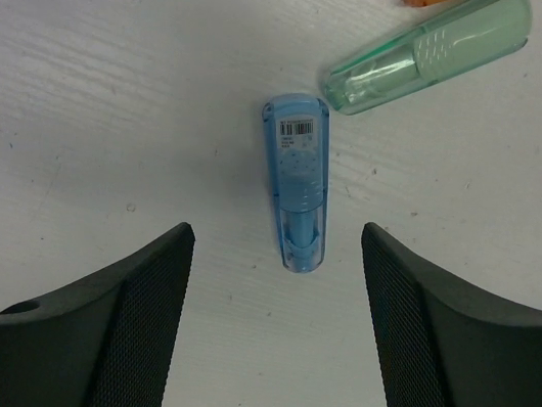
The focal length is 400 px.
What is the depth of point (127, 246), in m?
0.185
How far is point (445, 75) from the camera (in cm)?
15.9
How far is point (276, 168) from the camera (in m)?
0.166
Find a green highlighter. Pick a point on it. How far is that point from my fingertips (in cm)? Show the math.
Where the fingertips would meet: at (272, 251), depth ≈ 14.8 cm
Green highlighter: at (487, 28), depth ≈ 15.2 cm
Ahead = object depth - fingertip depth = 15.2 - 14.8 = 0.4 cm
Right of the fingertips ≈ 8.2 cm
Down from the fingertips ≈ -8.5 cm
Distance = √(ahead² + right² + down²) = √(0.4² + 8.2² + (-8.5)²) = 11.8 cm
